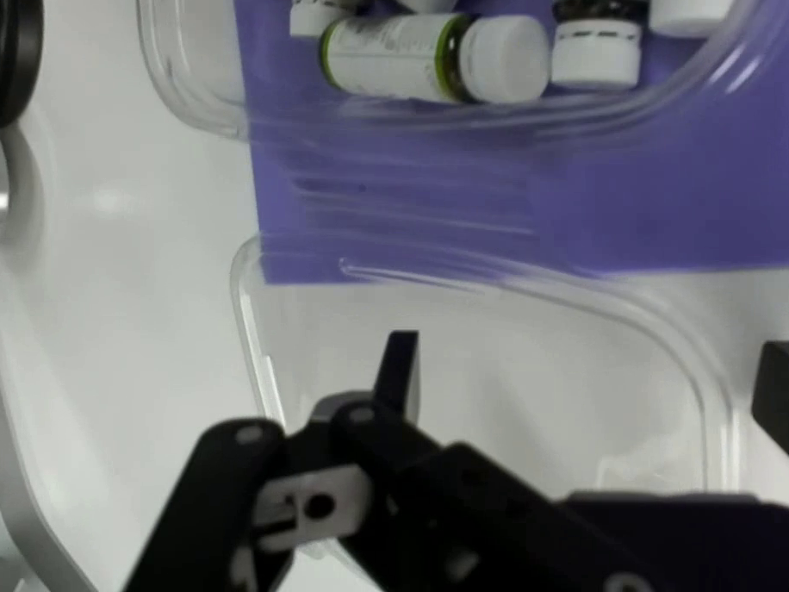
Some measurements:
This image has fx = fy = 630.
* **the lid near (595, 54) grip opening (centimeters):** 2.1
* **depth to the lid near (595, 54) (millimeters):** 153
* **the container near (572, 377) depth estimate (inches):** 7.7
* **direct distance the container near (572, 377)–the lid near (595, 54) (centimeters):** 9.4
